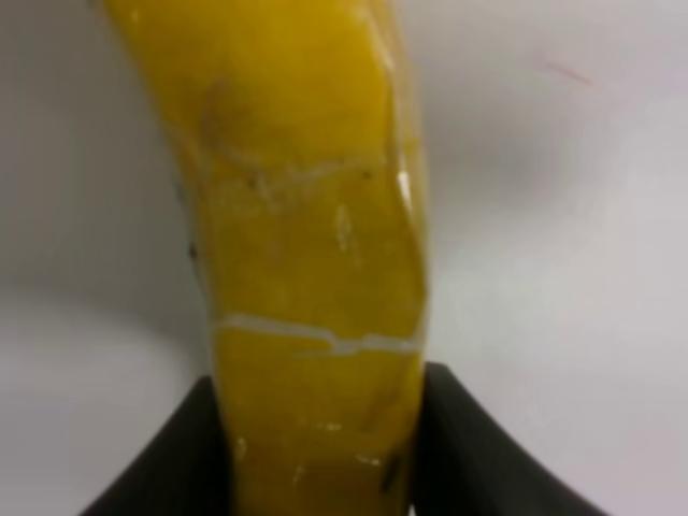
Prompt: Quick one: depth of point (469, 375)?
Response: Approx. 14.7 centimetres.

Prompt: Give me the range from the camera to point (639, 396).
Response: Approx. 15.2 centimetres.

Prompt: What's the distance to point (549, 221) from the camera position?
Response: Approx. 13.3 centimetres.

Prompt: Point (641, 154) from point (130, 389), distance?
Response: Approx. 11.6 centimetres.

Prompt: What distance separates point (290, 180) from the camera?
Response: Approx. 9.8 centimetres.

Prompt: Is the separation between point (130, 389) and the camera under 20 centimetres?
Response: Yep.

